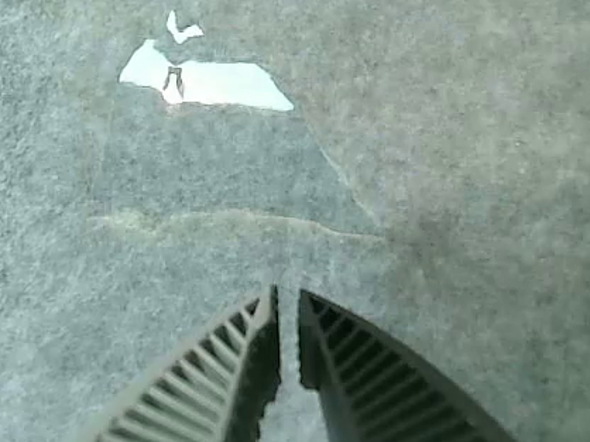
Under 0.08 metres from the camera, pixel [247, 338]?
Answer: no
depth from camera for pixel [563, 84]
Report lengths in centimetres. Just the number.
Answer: 16.2
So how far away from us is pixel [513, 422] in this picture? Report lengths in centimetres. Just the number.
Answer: 14.8
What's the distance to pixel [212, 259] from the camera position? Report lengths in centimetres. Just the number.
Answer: 18.3
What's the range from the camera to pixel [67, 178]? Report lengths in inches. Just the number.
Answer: 8.1
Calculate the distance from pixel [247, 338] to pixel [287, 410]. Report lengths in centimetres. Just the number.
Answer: 5.7
